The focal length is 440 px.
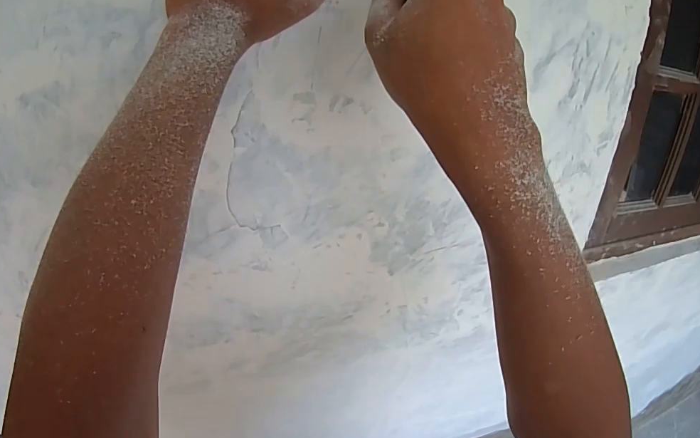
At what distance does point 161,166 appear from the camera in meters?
0.184

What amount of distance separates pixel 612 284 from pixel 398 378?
378 millimetres

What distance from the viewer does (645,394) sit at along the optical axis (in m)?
1.161

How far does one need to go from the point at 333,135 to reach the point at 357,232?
10.8 cm

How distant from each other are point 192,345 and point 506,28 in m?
0.437

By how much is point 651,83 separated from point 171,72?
21.60 inches

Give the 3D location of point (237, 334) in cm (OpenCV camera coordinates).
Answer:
(-12.6, 12.8, 46.6)

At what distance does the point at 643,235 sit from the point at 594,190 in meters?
0.253

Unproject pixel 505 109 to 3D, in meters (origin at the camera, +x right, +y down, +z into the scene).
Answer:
(0.070, -0.051, 0.186)

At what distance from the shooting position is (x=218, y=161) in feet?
1.121

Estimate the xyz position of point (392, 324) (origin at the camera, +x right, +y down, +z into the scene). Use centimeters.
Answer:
(5.3, 12.9, 52.5)

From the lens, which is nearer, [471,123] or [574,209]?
[471,123]

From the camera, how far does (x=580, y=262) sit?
203 millimetres

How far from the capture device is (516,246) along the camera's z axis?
0.629ft

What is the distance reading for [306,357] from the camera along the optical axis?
52.2 cm

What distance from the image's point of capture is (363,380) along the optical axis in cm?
58.1

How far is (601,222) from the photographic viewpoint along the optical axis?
57.5 centimetres

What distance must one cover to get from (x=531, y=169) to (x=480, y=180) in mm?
27

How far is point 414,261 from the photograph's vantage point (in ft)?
1.542
